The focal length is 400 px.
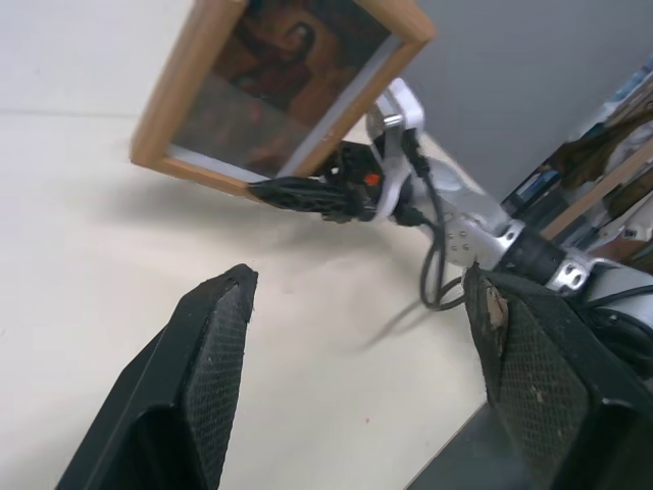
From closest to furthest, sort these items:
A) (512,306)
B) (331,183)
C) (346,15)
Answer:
1. (512,306)
2. (346,15)
3. (331,183)

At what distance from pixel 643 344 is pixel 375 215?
0.698 ft

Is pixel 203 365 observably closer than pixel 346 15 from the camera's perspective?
Yes

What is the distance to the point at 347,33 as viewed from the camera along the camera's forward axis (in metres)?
0.22

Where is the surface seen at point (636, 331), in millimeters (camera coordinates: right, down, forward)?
(225, 60, 288)

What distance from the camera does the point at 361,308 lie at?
1.147 feet

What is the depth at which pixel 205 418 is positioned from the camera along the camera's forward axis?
0.223 ft

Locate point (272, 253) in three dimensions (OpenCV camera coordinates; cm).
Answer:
(-4.4, 0.5, 34.0)

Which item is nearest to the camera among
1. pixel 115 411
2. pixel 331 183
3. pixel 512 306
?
pixel 115 411

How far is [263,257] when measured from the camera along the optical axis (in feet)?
1.09

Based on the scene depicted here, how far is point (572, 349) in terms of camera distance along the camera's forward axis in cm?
6.5

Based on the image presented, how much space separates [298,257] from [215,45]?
188 mm

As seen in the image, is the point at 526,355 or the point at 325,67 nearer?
the point at 526,355

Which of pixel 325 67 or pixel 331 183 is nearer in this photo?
pixel 325 67

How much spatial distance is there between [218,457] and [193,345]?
0.96 inches

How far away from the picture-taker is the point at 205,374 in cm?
6.8

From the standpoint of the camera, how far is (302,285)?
334 mm

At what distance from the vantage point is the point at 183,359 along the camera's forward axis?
0.212ft

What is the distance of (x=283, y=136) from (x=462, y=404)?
0.26 meters

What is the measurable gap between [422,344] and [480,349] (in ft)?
0.90

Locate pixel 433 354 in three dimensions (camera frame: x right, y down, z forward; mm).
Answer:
(95, 95, 357)

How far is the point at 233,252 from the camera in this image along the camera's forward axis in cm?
32.0

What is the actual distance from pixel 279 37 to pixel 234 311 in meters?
0.18
